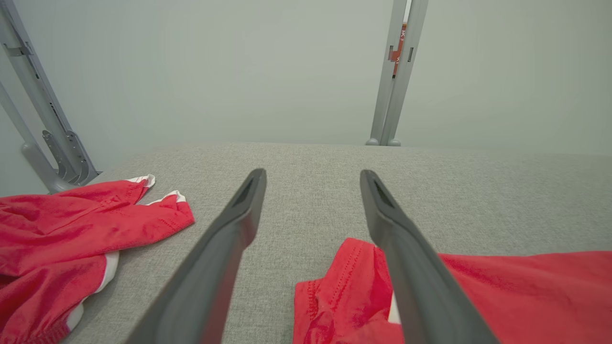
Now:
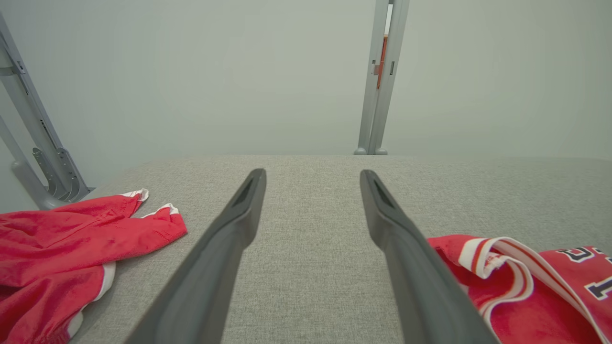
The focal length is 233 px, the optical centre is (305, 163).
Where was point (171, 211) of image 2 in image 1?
[178, 199]
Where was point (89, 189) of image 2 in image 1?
[97, 173]
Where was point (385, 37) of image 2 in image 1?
[404, 24]
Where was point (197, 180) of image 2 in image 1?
[205, 167]
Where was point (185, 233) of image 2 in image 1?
[192, 222]
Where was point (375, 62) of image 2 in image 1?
[392, 48]
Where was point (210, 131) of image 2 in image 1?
[218, 117]
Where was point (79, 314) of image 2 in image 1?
[79, 306]
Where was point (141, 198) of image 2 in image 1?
[147, 184]
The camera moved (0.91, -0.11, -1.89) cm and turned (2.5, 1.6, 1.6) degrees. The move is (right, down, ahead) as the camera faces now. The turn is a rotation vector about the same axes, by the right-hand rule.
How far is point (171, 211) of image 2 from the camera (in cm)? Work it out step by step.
Same point in image 1: (178, 199)
Lens distortion: small
Corrected for the turn = (178, 199) rotated by (-2.5, -1.6, -1.6) degrees = (170, 214)
Shift in y = 214 − 211 = 3 px, too small to triangulate
Depth ≈ 28.4 cm
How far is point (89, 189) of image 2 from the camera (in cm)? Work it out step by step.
Same point in image 1: (97, 173)
Lens distortion: too large to triangulate
Depth ≈ 82.4 cm
